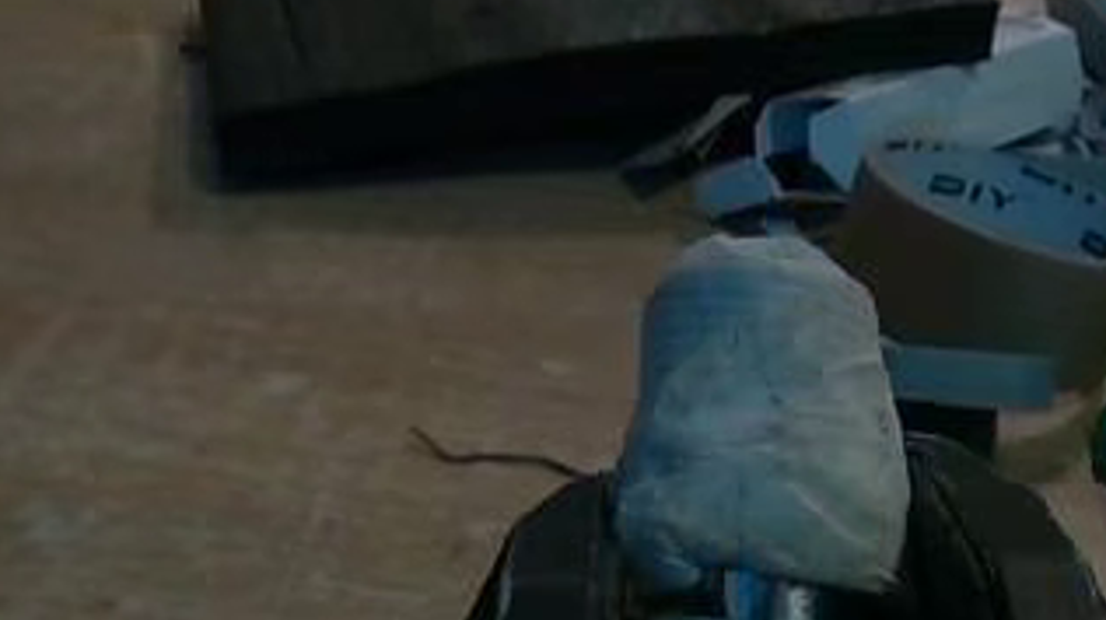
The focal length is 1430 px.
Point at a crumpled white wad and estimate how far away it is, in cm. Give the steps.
Pixel: (757, 408)
Endpoints: (635, 415), (897, 415)
Apparent size = 897 - 635 = 262 px
Actual size ≈ 1.9 cm
Distance from the camera = focal length * actual size / apparent size = 1430 * 1.9 / 262 = 10.4 cm
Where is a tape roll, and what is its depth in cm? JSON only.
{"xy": [988, 264], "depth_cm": 30.5}
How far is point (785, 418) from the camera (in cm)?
9.7
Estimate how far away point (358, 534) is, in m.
0.27
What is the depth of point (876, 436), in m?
0.10
